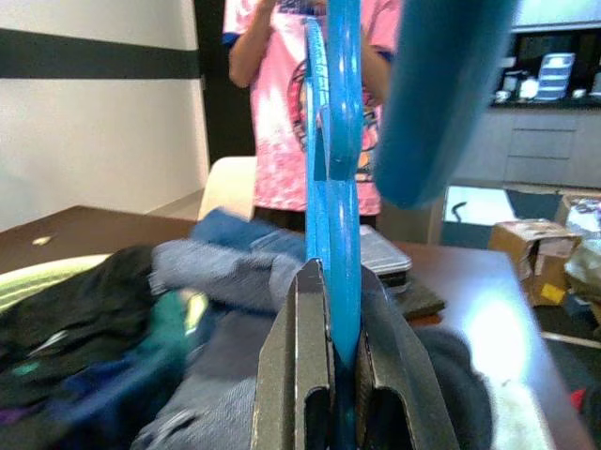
Question: Estimate the real-world distance between point (577, 278) and point (84, 317). [meters]
Answer: 1.643 m

Question: Estimate the real-world distance between point (242, 37) and point (527, 365). [meters]
Answer: 0.858 m

Question: Estimate the real-world distance between point (514, 378) and point (408, 127). [meters]
Answer: 0.448 m

Question: I need to know: is point (553, 279) over 0.7 m from the camera? Write 1 for yes and 0 for no.
Answer: 1

